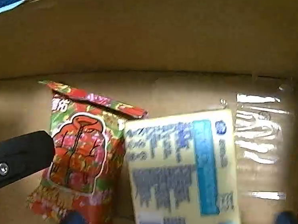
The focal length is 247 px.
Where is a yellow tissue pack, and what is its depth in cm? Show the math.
Position in the image: (185, 188)
Opposite edges: (131, 197), (237, 188)
Size in the image = sqrt((237 - 131)**2 + (197 - 188)**2) = 106 px
Physical size ~ 5.7 cm
Depth = focal length * physical size / size in the image = 247 * 5.7 / 106 = 13.3 cm
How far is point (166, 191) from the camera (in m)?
0.127
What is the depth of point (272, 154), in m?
0.164
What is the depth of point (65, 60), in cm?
15.2
